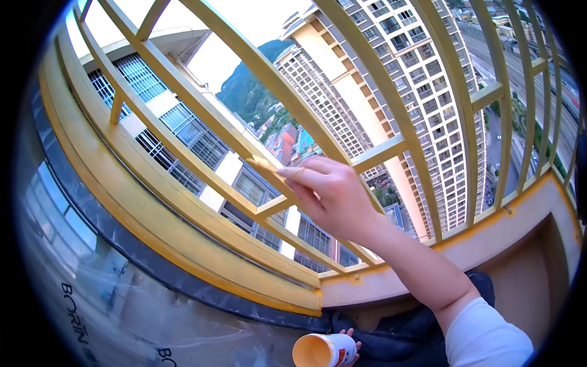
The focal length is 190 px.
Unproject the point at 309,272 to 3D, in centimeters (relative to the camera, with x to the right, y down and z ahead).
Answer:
(2.1, 36.3, 65.3)

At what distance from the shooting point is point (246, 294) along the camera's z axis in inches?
15.86

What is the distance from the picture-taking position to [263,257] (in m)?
0.52

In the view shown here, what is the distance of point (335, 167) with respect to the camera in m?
0.22

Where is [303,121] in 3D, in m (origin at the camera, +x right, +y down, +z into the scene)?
(-0.001, -0.080, 0.259)

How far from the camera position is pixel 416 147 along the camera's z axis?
0.862 ft

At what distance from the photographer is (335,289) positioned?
58.9 centimetres

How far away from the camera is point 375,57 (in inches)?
7.35

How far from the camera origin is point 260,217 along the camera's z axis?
42.4cm

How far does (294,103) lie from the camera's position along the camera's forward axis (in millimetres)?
244

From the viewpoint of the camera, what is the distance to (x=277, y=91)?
233mm
